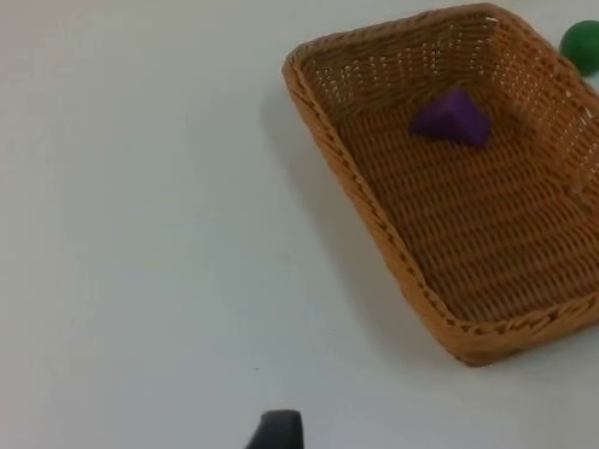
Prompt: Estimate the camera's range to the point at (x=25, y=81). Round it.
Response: Roughly 68 centimeters.

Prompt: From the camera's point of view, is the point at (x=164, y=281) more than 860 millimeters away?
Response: No.

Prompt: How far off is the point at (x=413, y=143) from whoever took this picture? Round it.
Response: Roughly 60 centimeters.

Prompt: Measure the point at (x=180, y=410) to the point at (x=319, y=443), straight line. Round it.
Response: Roughly 9 centimeters.

